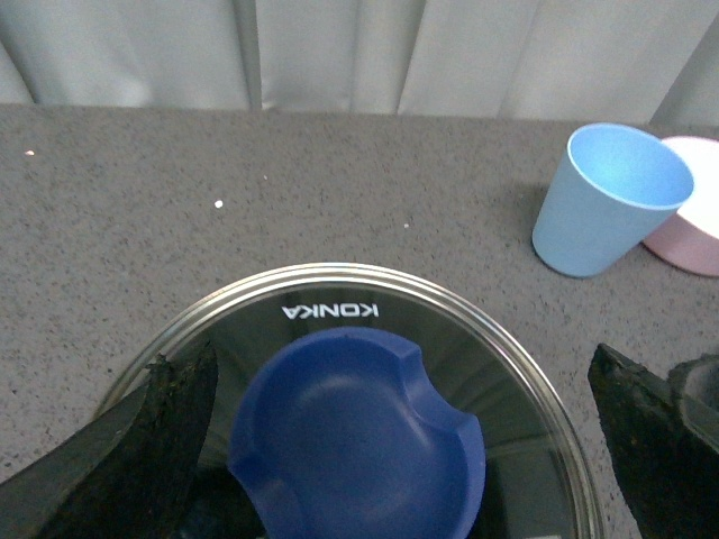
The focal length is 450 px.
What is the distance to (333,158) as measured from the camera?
0.371 metres

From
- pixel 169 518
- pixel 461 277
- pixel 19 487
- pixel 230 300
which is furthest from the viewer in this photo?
pixel 461 277

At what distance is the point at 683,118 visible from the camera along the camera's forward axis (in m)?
0.465

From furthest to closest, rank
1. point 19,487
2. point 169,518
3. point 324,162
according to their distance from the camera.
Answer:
point 324,162
point 169,518
point 19,487

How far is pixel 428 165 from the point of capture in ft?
1.237

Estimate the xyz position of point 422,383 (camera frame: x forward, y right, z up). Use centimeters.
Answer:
(11.3, 1.6, -2.7)

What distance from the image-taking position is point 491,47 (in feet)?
1.194

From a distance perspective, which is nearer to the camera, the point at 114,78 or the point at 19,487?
the point at 19,487

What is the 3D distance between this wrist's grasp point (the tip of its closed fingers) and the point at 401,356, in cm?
1.0

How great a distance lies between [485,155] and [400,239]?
0.435 ft

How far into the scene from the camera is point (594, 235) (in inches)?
10.76

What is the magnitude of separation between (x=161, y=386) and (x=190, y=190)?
28.2 cm

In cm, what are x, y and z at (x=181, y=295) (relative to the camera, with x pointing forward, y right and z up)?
(27.9, -11.1, -1.2)

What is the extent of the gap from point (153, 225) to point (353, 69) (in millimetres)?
211

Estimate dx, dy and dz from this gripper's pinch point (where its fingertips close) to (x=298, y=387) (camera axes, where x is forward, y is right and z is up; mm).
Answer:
(9, -25, -9)

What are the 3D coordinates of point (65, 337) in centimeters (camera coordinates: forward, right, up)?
(25.5, -16.8, -3.5)

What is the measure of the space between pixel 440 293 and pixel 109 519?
0.140m

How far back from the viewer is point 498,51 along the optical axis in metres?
0.368

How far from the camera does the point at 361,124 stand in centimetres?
40.3

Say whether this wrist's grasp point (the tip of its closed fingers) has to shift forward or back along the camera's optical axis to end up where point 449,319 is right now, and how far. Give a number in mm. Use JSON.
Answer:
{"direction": "forward", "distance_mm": 72}

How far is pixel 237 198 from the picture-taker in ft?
1.096

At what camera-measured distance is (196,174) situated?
346 millimetres

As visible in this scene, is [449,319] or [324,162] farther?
[324,162]

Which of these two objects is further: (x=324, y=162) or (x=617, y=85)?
(x=617, y=85)

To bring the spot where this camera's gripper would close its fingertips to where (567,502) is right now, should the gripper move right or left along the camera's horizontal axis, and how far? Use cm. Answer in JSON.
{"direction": "right", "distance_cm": 5.6}

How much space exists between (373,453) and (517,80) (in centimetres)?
39.8
